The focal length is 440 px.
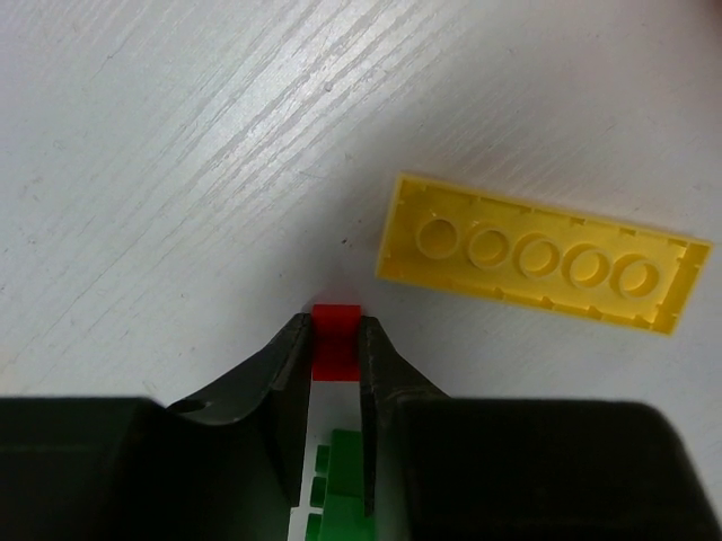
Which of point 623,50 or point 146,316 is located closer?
point 623,50

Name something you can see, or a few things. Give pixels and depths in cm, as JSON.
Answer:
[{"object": "small red lego", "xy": [336, 338], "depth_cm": 14.6}, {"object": "green lego", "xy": [339, 496], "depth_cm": 13.8}, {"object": "long yellow plate", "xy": [542, 254], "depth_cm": 13.6}]

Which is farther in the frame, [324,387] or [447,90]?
[324,387]

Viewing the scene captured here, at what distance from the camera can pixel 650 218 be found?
0.458 feet

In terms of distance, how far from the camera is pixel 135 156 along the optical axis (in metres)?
0.136

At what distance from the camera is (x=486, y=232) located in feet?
0.438

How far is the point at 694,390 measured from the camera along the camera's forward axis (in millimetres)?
158

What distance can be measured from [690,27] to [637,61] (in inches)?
0.60

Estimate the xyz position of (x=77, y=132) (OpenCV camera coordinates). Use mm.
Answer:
(-84, -44, 134)

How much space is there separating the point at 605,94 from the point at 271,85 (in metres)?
0.098

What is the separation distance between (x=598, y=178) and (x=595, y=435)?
12.7 cm

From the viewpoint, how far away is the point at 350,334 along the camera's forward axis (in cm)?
14.6

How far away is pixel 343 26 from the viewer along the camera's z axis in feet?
0.409

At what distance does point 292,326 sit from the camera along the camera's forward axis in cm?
13.1

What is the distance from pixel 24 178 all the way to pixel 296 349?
0.107 meters

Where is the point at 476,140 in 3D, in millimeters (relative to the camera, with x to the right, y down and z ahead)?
(37, -41, 133)

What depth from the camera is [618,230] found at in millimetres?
133
